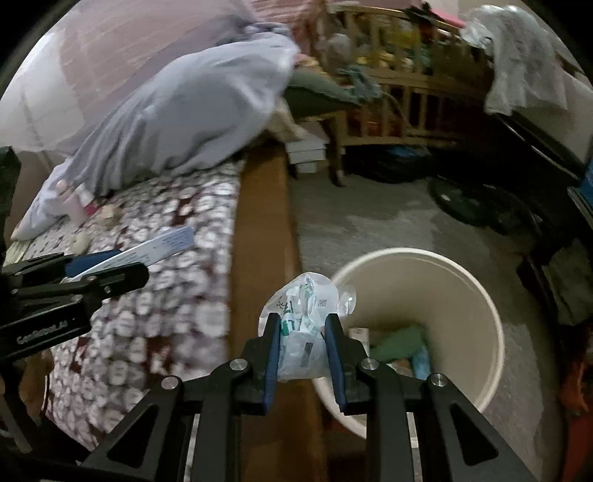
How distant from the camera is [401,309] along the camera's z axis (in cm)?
38.9

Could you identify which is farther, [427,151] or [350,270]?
[427,151]

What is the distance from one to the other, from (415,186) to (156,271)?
1097 mm

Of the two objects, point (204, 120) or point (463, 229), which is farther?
point (463, 229)

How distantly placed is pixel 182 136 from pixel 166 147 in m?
0.037

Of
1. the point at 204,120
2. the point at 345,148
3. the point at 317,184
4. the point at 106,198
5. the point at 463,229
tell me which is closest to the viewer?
the point at 204,120

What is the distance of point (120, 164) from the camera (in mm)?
335

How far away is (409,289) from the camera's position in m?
0.352

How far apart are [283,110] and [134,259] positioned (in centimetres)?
31.5

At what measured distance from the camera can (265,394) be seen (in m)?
0.067

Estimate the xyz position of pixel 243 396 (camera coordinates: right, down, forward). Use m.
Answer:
(-0.018, 0.044, 0.065)

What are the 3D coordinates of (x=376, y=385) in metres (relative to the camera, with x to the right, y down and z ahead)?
(0.026, 0.041, 0.066)

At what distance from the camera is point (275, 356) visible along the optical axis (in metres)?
0.090

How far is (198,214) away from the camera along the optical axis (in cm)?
27.3

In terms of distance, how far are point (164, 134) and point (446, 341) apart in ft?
1.949

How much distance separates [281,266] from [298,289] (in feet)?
0.308

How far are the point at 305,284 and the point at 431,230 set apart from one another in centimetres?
85.4

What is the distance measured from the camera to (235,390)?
67 millimetres

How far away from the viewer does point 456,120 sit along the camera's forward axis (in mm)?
704

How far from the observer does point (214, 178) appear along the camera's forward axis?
31.6 cm

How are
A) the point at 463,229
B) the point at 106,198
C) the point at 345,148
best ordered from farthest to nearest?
the point at 345,148 > the point at 463,229 > the point at 106,198

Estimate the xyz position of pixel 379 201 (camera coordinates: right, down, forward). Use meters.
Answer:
(0.348, -0.264, 0.918)

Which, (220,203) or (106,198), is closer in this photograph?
(220,203)
